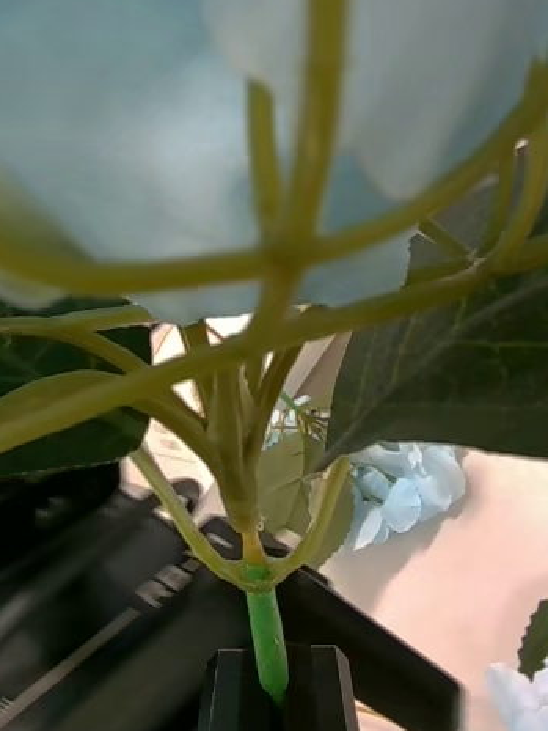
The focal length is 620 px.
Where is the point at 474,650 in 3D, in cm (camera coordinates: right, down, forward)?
(11.9, 16.8, 36.6)

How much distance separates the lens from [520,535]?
36.7 centimetres

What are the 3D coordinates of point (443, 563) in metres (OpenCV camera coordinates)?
(0.108, 0.127, 0.396)

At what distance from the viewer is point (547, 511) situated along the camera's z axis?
36.0 cm

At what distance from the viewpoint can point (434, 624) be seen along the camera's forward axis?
38.8 centimetres

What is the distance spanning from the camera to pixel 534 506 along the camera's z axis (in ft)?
1.20

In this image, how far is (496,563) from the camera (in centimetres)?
37.2

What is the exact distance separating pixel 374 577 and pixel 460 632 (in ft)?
0.24

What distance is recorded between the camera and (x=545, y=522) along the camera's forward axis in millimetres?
359

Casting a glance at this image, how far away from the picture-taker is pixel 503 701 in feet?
0.78

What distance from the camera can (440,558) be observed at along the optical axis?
0.40 meters

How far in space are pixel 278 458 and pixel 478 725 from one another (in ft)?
0.65

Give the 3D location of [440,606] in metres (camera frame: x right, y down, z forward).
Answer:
(0.105, 0.151, 0.389)

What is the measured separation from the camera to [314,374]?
52.7 cm

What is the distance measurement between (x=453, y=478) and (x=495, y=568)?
5.9 centimetres
